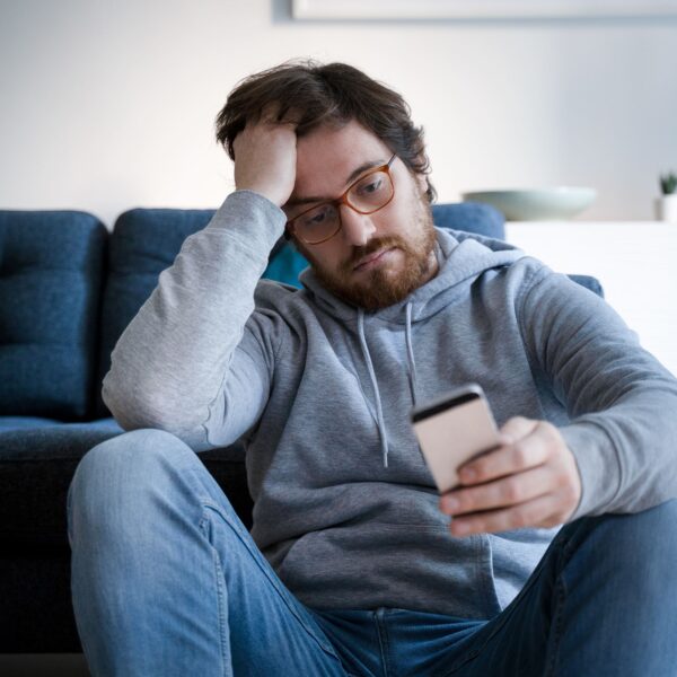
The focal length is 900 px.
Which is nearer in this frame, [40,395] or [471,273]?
[471,273]

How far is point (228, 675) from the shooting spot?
86 centimetres

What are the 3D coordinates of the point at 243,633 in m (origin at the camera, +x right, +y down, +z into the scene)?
(-0.09, 0.29, 0.88)

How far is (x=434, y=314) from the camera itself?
1227 mm

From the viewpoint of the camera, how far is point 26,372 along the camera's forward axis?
83.7 inches

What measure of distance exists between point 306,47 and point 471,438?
2120mm

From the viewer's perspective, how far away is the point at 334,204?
122cm

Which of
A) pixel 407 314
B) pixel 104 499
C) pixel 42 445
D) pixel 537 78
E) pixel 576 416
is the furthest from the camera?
pixel 537 78

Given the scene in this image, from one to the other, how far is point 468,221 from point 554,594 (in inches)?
51.7

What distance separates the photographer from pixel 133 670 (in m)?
0.81

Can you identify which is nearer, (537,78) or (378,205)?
(378,205)

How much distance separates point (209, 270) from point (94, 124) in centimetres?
178

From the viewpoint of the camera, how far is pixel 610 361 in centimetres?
94

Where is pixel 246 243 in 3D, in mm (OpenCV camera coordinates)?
(-111, -115, 1088)

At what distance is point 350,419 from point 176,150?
1.71 m

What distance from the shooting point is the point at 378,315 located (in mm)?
1245

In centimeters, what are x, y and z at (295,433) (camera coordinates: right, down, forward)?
(-6, 12, 115)

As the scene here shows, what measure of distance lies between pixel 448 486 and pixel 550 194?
68.2 inches

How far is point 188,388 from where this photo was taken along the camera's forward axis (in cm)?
100

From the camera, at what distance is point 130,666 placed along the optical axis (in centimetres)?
81

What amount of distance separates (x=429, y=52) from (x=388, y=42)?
0.12 meters

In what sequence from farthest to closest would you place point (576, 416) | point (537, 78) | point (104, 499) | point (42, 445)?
point (537, 78)
point (42, 445)
point (576, 416)
point (104, 499)

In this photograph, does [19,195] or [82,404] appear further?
[19,195]
